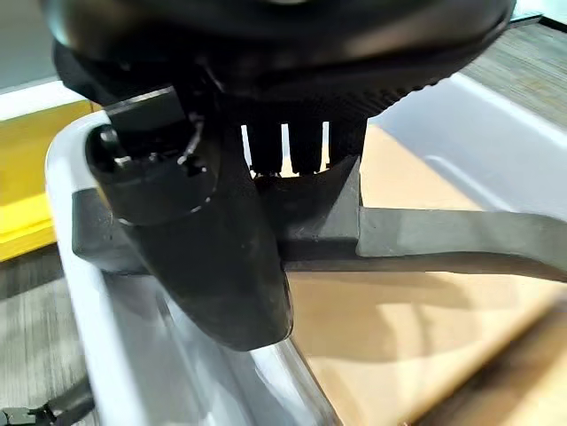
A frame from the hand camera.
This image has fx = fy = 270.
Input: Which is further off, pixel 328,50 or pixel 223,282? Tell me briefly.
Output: Pixel 223,282, it's more distant.
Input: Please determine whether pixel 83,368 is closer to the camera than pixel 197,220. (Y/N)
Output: N
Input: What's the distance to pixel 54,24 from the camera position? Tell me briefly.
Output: Estimated at 4.4 cm.
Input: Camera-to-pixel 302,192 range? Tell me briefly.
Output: Roughly 9.5 cm.
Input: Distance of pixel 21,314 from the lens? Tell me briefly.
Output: About 63.1 cm.
